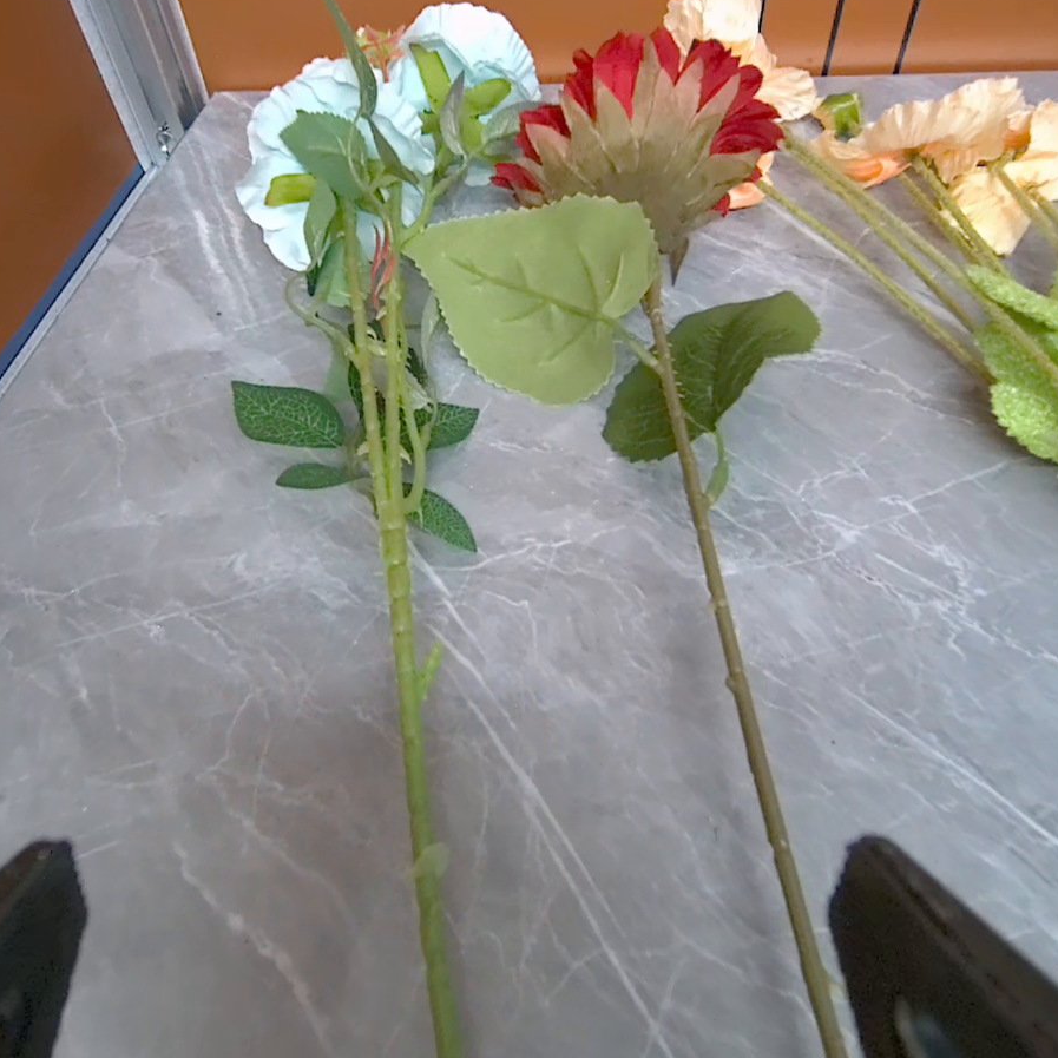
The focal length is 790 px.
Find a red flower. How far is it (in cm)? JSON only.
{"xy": [654, 118], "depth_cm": 25.9}
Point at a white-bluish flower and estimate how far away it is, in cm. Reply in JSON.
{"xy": [306, 142], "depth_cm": 29.3}
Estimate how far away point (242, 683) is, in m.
0.220
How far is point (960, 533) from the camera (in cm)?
22.3
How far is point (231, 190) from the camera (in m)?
0.384
